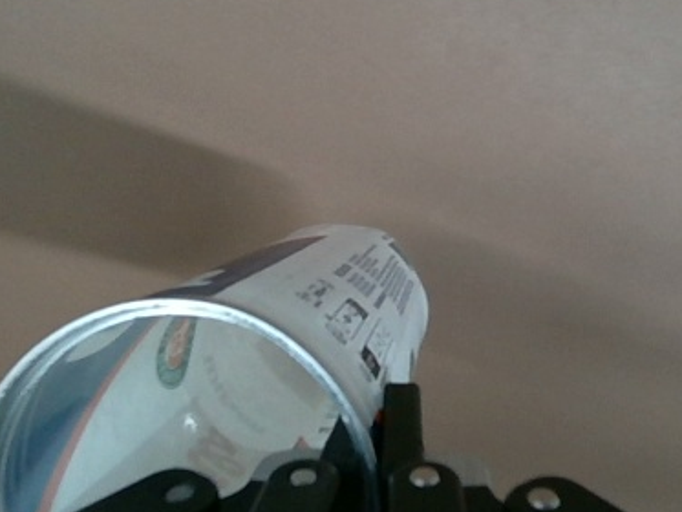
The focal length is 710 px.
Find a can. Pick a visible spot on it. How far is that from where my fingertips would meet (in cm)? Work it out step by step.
Where the fingertips would meet: at (383, 453), depth: about 16.4 cm
Can: at (229, 370), depth: about 21.1 cm
Forward = object depth - fingertip depth = 21.1 - 16.4 = 4.7 cm
Right of the fingertips: about -4.9 cm
Down from the fingertips: about -0.7 cm
Distance = sqrt(forward^2 + right^2 + down^2) = sqrt(4.7^2 + (-4.9)^2 + (-0.7)^2) = 6.8 cm
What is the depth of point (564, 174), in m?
0.449
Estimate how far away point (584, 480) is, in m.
0.523
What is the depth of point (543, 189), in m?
0.448
